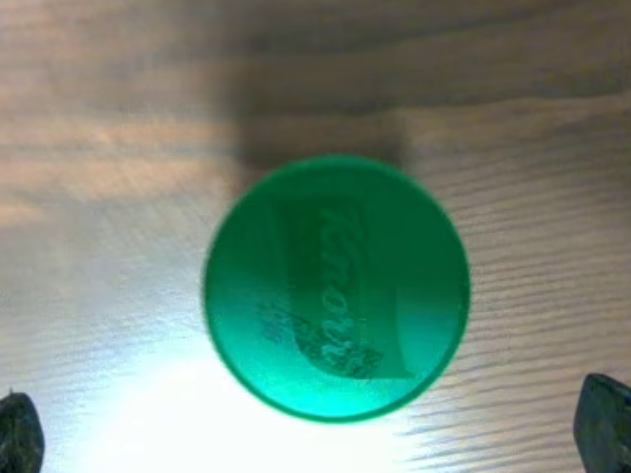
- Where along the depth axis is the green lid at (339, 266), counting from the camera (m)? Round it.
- About 0.13 m
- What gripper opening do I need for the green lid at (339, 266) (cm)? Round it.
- About 6 cm
